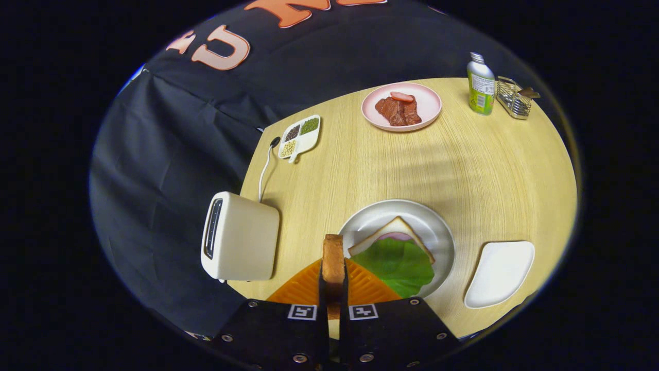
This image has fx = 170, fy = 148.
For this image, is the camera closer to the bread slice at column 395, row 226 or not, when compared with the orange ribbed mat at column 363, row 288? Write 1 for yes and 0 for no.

0

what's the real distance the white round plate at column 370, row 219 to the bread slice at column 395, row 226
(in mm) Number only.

49

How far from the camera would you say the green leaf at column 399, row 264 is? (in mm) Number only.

216

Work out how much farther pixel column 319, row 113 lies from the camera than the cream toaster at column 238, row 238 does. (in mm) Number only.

238

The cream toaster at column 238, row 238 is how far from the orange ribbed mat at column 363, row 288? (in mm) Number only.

286

